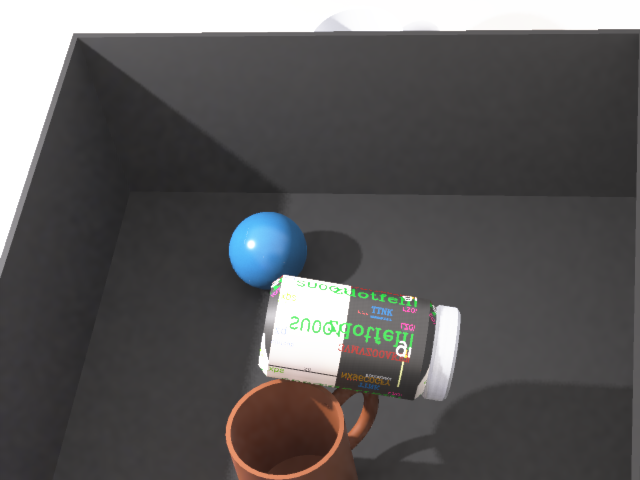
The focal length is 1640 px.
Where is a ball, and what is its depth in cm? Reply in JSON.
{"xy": [267, 249], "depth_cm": 116.6}
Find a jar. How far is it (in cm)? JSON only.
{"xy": [359, 339], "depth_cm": 99.8}
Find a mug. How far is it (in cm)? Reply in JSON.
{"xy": [296, 432], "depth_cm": 108.5}
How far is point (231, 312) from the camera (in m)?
1.198
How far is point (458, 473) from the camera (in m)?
1.086
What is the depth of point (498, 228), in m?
1.214
